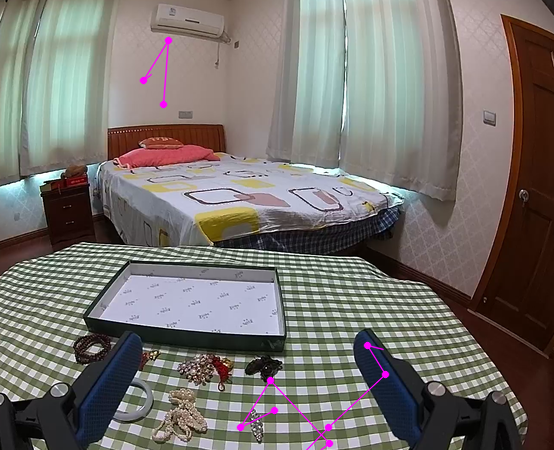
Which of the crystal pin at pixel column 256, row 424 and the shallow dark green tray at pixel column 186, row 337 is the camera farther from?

shallow dark green tray

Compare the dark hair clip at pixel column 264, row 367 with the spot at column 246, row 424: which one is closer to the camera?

spot at column 246, row 424

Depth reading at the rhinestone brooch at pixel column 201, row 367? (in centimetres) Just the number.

30.5

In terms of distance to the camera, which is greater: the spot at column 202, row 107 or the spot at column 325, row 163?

spot at column 202, row 107

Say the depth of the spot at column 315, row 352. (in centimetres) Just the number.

37.1

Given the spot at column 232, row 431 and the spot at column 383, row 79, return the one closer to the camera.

spot at column 232, row 431

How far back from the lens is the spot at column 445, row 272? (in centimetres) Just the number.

149.5

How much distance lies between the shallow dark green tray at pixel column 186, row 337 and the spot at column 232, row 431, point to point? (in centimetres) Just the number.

15.9

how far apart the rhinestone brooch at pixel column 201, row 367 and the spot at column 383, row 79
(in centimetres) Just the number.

192.7

